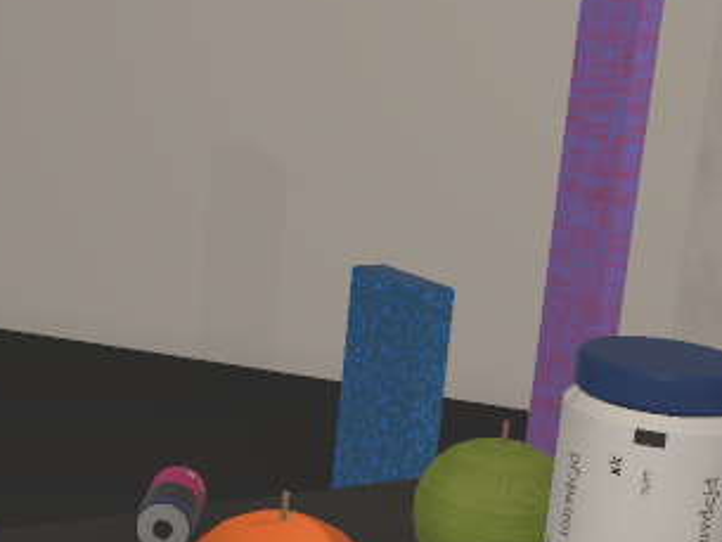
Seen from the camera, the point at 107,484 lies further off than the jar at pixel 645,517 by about 225.4cm.
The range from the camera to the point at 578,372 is 57.8cm.
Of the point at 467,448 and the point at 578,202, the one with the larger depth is the point at 578,202.
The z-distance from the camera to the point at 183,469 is 70.2cm.
